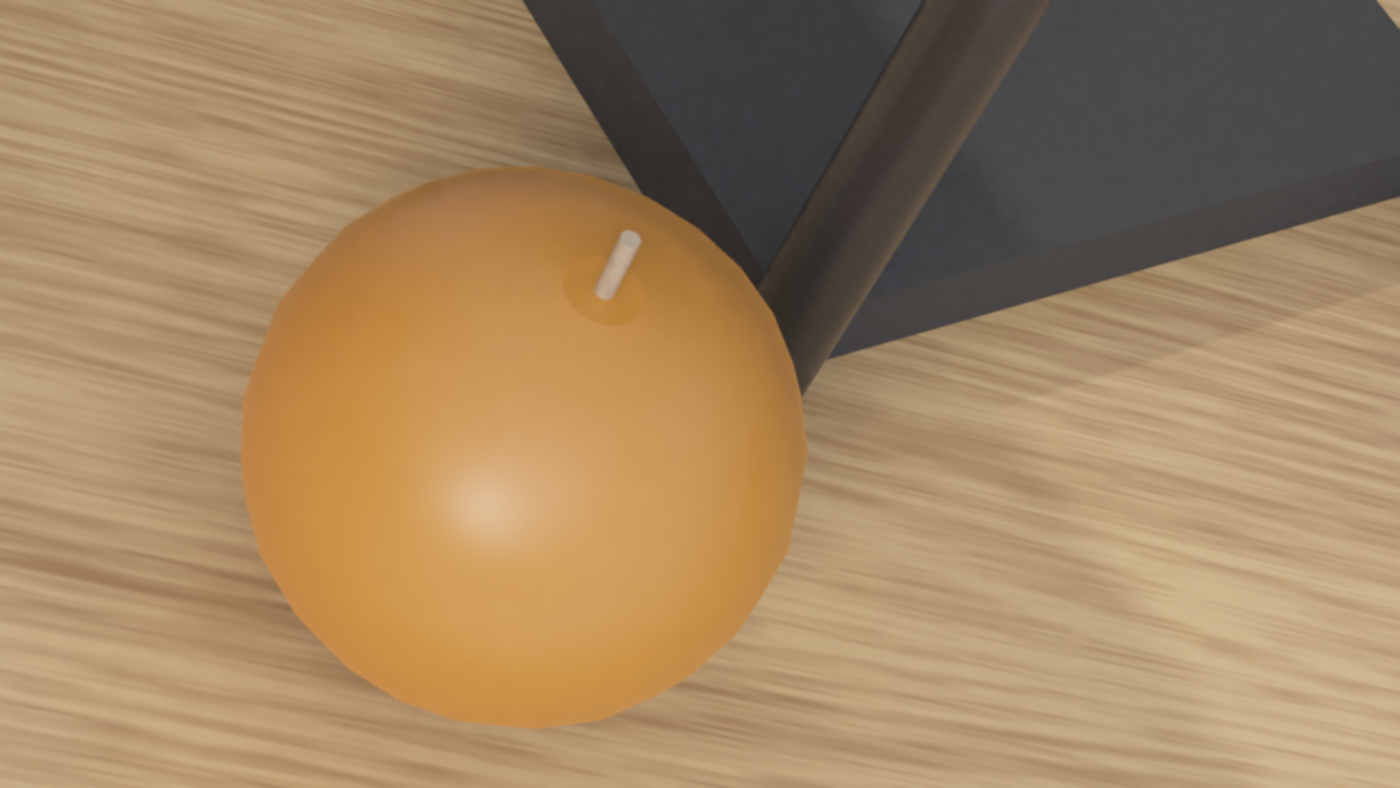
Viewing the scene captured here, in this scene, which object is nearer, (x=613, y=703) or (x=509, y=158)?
(x=613, y=703)

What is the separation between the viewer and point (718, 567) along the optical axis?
32.3cm

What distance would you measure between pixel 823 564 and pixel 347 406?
0.10 meters

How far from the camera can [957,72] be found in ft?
1.14

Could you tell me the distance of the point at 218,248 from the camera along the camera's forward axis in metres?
0.39

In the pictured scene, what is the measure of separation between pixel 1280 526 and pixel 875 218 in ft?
0.34

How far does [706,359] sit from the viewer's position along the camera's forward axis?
0.32m

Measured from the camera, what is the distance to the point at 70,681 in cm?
34.1

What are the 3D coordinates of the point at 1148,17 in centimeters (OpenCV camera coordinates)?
(7.9, -6.6, 46.8)

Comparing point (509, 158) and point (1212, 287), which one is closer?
point (509, 158)

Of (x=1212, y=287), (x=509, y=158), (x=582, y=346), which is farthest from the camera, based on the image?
(x=1212, y=287)

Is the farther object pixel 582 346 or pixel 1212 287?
pixel 1212 287

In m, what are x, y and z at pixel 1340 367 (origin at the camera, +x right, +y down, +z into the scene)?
(0.110, -0.005, 0.456)

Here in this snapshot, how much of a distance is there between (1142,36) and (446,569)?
204 mm

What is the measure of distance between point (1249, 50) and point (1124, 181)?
49 millimetres

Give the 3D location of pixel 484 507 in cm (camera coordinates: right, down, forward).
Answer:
(-2.5, 1.3, 30.9)

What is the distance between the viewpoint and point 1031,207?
1.410 feet

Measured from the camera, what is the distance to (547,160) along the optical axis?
42.2 cm

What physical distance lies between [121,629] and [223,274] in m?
0.06

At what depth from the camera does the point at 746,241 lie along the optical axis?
1.325ft

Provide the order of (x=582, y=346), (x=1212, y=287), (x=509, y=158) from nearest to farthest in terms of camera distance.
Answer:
(x=582, y=346), (x=509, y=158), (x=1212, y=287)

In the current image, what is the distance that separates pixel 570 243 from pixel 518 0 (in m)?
0.13

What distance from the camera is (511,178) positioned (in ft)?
1.09
